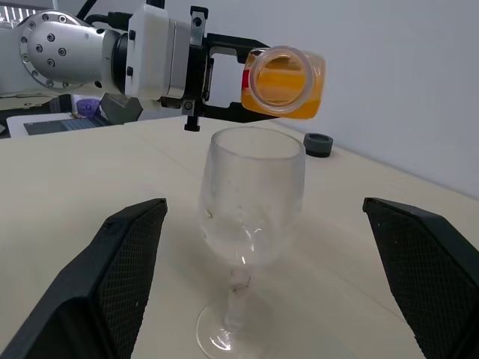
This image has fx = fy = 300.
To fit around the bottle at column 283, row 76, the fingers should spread 5.2 centimeters.
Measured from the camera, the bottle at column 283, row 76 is 18.6 centimeters away.
